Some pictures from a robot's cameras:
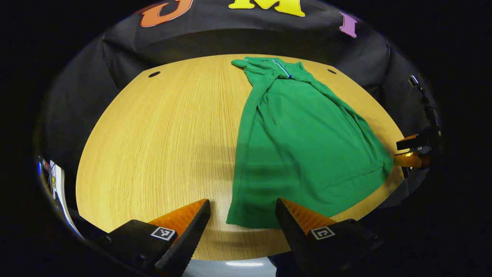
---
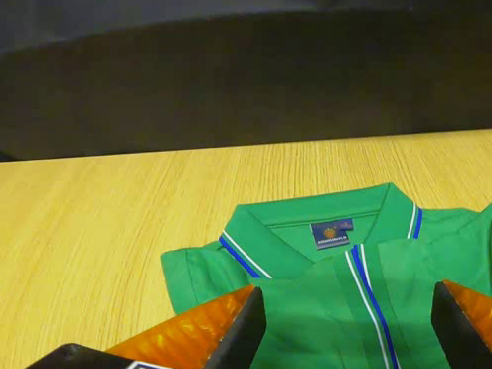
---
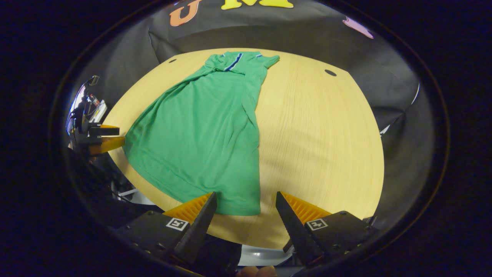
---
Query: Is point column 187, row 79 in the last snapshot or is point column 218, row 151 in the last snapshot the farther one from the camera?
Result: point column 187, row 79 in the last snapshot
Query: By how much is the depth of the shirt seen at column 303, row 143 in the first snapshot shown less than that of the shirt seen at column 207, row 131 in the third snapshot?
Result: 1.8 inches
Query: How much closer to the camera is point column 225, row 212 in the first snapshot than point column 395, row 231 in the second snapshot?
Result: 5.0 inches
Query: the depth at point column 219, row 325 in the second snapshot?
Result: approx. 4.4 inches
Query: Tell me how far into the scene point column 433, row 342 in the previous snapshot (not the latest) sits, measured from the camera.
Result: approx. 6.4 inches
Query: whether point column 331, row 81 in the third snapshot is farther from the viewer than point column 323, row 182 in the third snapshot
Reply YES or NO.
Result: YES
